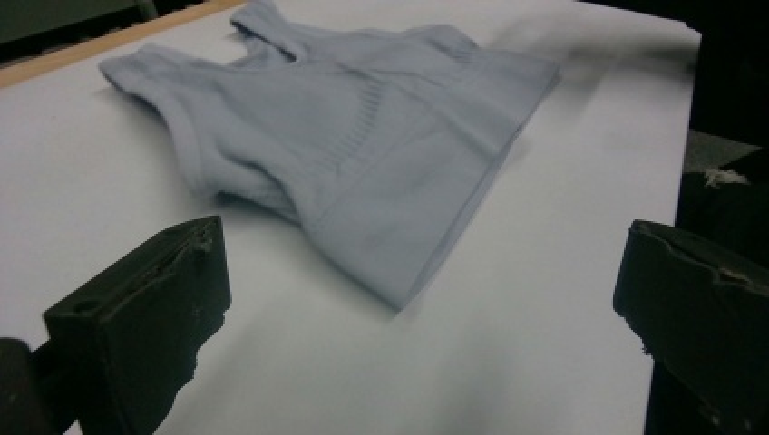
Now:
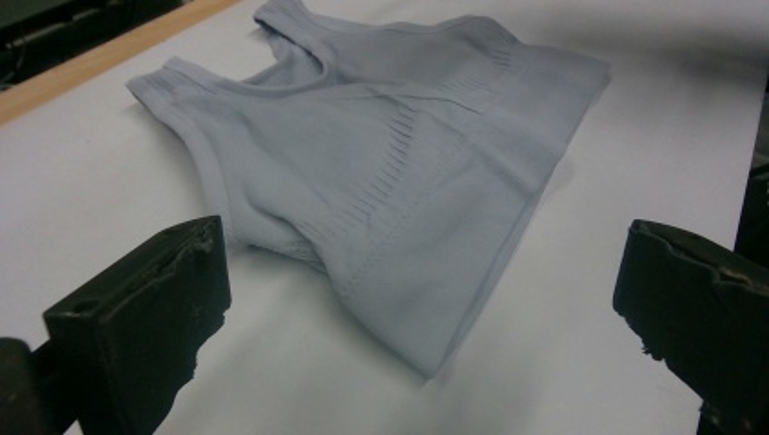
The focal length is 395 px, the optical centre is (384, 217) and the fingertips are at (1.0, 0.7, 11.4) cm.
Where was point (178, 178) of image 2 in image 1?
[148, 148]
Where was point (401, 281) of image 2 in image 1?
[370, 221]
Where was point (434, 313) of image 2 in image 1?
[402, 250]
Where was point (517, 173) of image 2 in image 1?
[480, 138]
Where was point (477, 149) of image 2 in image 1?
[442, 116]
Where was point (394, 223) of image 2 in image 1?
[363, 172]
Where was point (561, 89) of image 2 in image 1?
[517, 82]
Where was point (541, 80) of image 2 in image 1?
[499, 74]
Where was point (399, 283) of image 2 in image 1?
[368, 223]
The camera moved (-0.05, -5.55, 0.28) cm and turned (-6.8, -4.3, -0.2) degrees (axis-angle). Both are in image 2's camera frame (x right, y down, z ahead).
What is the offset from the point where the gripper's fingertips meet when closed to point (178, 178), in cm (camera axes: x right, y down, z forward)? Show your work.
Match in image 1: (148, 148)
Lens distortion: small
Corrected for the turn = (148, 148) rotated by (6.8, 4.3, 0.2) degrees = (181, 102)
Shift in y = 102 - 178 = -76 px
Pixels from centre = 102 - 217 = -115 px
Depth = (focal length × move down - pixels from centre × move ahead) / shift = (395 × (-5.55) - (-115) × 0.28) / (-76) = (-2192.25 - (-32.2)) / (-76) = -2160.05 / (-76) = 28.4 cm
Right of the camera = (x - centre x) × depth / focal length = (178 - 384) × 28.4 / 395 = -14.8 cm
Down from the camera = (y - centre y) × depth / focal length = (178 - 217) × 28.4 / 395 = -2.8 cm
From the fingertips = (right, down, depth) - fingertips = (-14.8, -2.8, 28.4) - (1.0, 0.7, 11.4) = (-15.8, -3.5, 17.0) cm
Between the fingers? no
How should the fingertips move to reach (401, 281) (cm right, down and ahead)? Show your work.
Match in image 1: (370, 221)
Lens distortion: small
Corrected for the turn = (370, 221) rotated by (6.8, 4.3, 0.2) degrees = (400, 174)
Shift in y = 174 - 281 = -107 px
Pixels from centre = 174 - 217 = -43 px
Depth = (focal length × move down - pixels from centre × move ahead) / shift = (395 × (-5.55) - (-43) × 0.28) / (-107) = (-2192.25 - (-12.04)) / (-107) = -2180.21 / (-107) = 20.4 cm
Right of the camera = (x - centre x) × depth / focal length = (401 - 384) × 20.4 / 395 = 0.9 cm
Down from the camera = (y - centre y) × depth / focal length = (281 - 217) × 20.4 / 395 = 3.3 cm
From the fingertips = (right, down, depth) - fingertips = (0.9, 3.3, 20.4) - (1.0, 0.7, 11.4) = (-0.1, 2.6, 9.0) cm
Between the fingers? no
